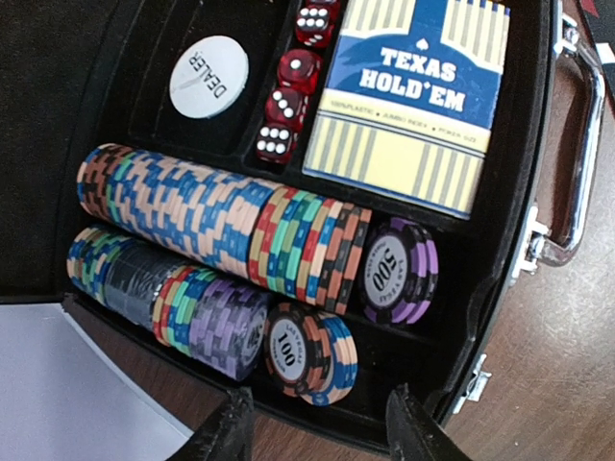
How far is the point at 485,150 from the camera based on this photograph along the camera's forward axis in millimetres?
103

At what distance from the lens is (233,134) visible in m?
0.147

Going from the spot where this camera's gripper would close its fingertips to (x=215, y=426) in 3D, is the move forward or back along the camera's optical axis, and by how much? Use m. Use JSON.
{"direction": "back", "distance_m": 0.025}

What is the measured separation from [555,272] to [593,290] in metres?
0.026

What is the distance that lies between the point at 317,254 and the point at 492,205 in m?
0.064

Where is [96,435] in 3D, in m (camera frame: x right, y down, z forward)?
(-0.172, 0.153, 0.180)

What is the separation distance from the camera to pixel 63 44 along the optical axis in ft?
0.372

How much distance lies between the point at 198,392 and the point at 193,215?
122 millimetres

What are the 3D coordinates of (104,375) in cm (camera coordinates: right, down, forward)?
(-19.7, 12.5, 23.7)

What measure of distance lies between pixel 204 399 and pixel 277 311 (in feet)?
0.312

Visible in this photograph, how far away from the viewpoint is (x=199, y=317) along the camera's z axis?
0.115 metres

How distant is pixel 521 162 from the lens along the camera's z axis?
0.292 feet

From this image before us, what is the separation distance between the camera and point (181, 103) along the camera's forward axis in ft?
0.492

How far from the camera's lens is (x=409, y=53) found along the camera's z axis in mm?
105

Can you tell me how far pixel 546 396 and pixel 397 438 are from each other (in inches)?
4.32

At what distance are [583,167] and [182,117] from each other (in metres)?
0.198

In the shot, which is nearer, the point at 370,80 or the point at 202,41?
the point at 370,80

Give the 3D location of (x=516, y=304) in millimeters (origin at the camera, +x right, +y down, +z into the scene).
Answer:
(92, 30, 128)

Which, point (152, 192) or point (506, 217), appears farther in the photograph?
point (152, 192)

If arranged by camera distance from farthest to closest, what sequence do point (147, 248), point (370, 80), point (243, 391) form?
1. point (147, 248)
2. point (370, 80)
3. point (243, 391)

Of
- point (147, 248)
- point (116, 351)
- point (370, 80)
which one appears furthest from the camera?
point (116, 351)

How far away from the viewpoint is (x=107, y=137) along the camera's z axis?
13.6cm

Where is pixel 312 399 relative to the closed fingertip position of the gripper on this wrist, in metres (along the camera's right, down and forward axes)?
(-0.003, 0.013, 0.028)

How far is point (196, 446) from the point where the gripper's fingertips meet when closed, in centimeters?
4.4

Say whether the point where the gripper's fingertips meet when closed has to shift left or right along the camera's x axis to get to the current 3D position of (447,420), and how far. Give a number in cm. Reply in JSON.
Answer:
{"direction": "right", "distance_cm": 5.0}

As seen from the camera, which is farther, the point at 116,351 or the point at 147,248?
the point at 116,351

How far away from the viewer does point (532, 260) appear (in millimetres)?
103
